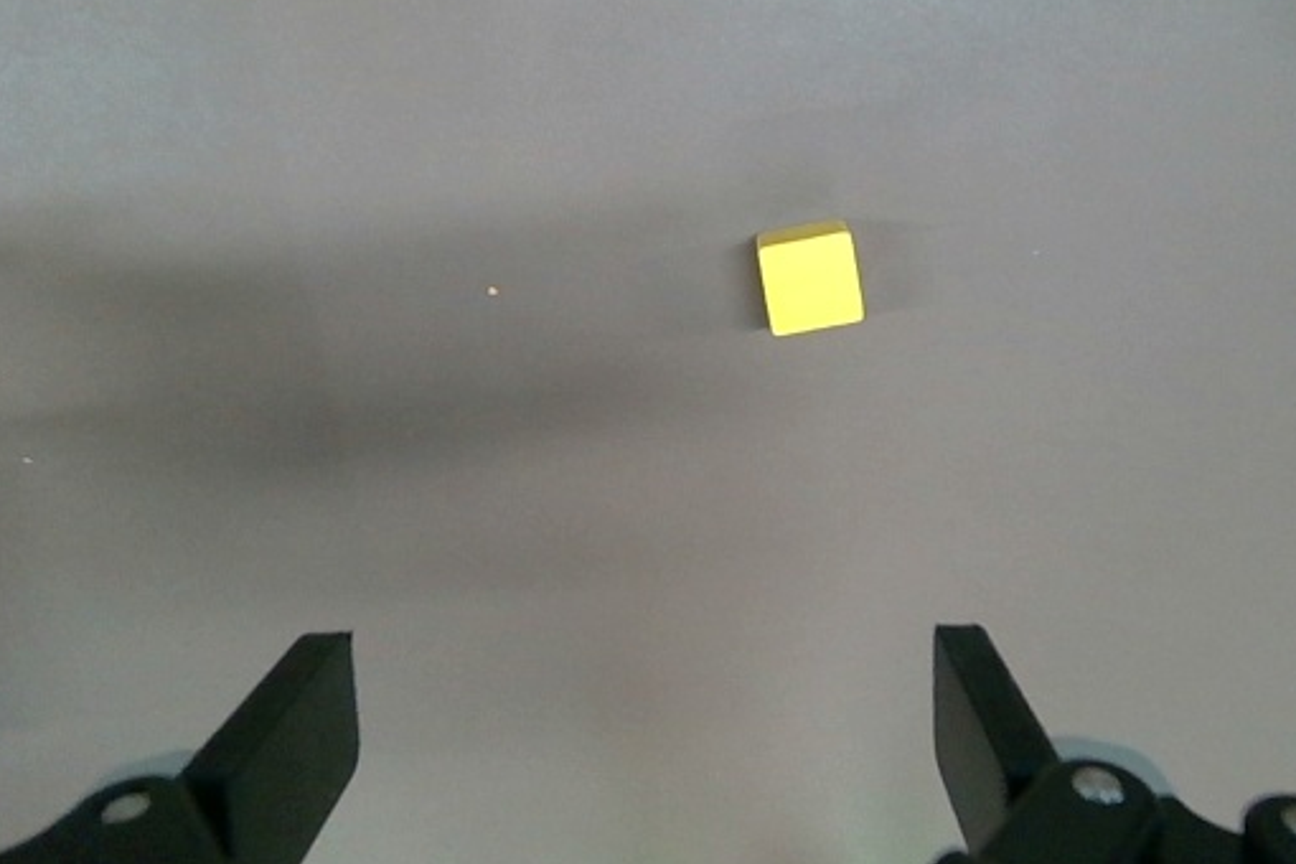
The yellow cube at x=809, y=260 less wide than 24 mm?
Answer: No.
